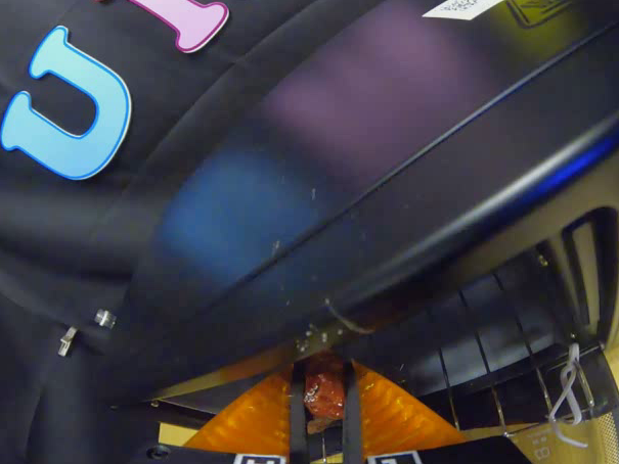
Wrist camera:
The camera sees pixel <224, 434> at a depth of 7.9 cm.
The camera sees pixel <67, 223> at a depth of 65.9 cm.
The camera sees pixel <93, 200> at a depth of 63.7 cm.
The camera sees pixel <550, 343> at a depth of 16.4 cm.
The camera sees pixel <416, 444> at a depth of 7.1 cm.
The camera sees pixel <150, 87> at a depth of 50.7 cm.
